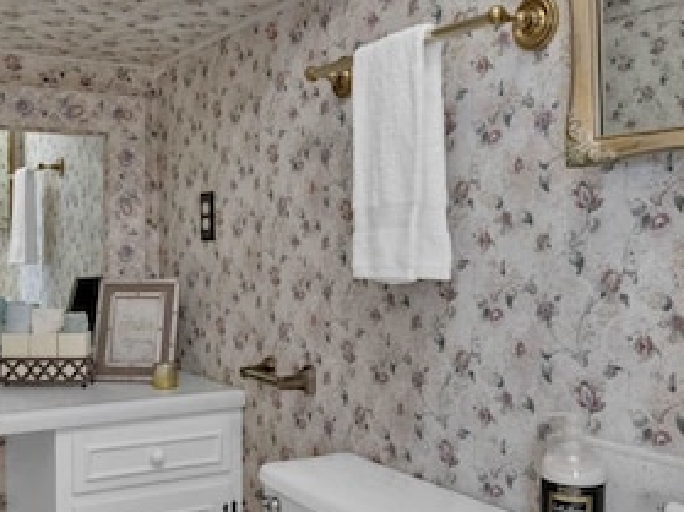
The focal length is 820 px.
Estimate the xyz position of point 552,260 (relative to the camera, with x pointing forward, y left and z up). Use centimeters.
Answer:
(136, -34, -1)

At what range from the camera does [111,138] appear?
2572mm

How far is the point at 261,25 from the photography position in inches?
83.4

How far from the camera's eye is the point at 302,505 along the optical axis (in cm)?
154

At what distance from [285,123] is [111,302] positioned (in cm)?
82

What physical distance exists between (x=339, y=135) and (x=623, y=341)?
0.81 meters

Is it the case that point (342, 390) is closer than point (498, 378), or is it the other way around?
point (498, 378)

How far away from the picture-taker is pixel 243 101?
218 centimetres

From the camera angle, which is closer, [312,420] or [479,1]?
[479,1]

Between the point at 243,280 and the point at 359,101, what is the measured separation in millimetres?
763

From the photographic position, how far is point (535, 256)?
4.55ft

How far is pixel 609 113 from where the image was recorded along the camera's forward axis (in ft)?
4.11

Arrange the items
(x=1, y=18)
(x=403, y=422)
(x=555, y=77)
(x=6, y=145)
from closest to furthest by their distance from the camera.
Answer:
(x=555, y=77)
(x=403, y=422)
(x=1, y=18)
(x=6, y=145)

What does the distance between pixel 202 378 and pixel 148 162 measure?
0.74 meters

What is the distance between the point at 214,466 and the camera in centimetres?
212

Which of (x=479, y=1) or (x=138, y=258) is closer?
(x=479, y=1)

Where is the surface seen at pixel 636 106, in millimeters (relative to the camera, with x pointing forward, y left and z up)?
(1218, -417, 213)

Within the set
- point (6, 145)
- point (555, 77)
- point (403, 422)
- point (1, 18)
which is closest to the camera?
point (555, 77)

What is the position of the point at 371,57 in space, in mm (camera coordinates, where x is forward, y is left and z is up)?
(1560, -52, 372)

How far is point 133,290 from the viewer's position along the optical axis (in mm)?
2427

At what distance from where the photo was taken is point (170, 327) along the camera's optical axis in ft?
7.83

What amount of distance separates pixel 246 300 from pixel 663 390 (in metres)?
1.20

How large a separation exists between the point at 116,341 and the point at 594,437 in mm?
1495
